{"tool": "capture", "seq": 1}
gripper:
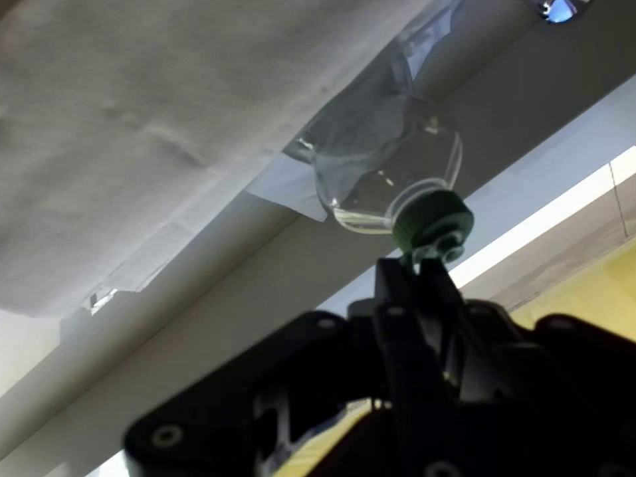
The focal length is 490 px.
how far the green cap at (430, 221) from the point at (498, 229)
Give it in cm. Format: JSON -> {"result_cm": 31.6}
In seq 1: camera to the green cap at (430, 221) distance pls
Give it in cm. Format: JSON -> {"result_cm": 17.8}
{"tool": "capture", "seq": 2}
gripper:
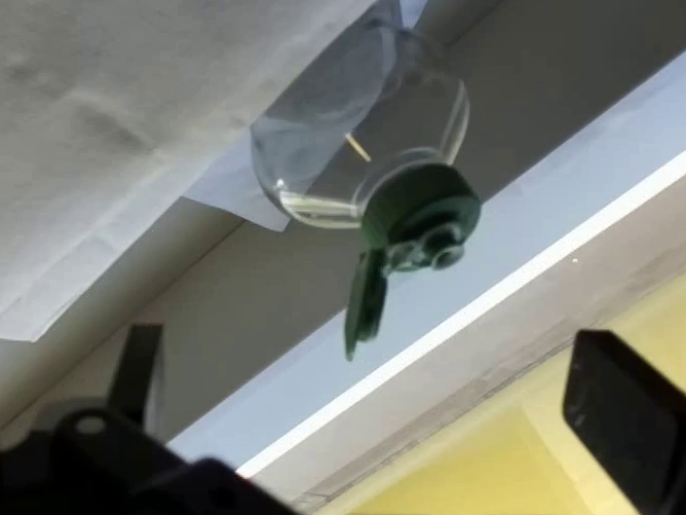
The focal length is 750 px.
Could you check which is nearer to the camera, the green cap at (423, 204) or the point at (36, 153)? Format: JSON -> {"result": "point at (36, 153)"}
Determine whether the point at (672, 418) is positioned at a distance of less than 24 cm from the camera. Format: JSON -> {"result": true}
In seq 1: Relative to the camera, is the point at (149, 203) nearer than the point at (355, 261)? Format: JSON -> {"result": true}
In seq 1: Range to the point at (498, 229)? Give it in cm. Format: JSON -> {"result_cm": 46.5}
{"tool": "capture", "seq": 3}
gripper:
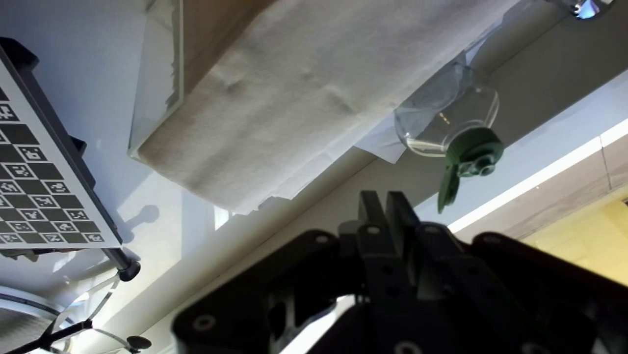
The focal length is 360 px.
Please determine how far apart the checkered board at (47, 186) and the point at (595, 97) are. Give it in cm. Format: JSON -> {"result_cm": 53.1}
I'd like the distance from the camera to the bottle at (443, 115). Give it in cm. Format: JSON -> {"result_cm": 22.2}
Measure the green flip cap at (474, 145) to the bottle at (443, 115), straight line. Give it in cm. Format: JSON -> {"result_cm": 3.1}
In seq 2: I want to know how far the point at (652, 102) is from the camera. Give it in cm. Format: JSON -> {"result_cm": 43.1}
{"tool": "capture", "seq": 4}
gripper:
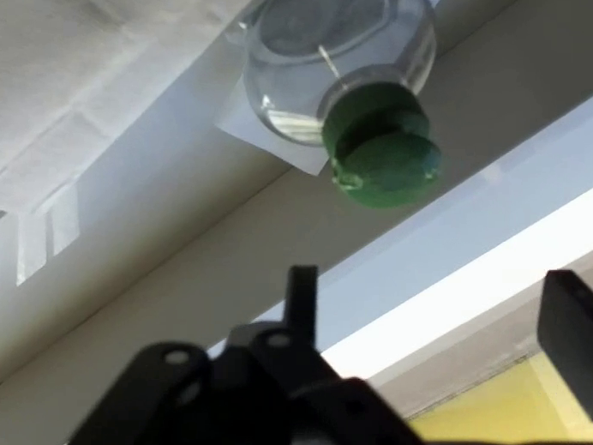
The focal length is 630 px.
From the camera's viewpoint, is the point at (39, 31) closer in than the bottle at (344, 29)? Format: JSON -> {"result": true}
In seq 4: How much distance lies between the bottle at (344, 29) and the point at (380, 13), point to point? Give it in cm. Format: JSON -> {"result_cm": 1.2}
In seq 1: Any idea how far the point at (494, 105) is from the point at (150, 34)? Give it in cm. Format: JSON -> {"result_cm": 34.7}
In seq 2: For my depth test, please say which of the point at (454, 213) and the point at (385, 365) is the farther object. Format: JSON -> {"result": "point at (385, 365)"}
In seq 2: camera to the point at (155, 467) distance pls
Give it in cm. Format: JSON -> {"result_cm": 9.8}
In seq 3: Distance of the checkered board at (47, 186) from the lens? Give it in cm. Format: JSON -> {"result_cm": 30.0}
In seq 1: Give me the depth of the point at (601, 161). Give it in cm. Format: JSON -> {"result_cm": 43.9}
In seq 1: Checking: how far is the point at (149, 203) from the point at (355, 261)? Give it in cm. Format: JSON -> {"result_cm": 28.8}
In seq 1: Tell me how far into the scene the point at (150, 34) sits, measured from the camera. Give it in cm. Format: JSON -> {"result_cm": 14.2}
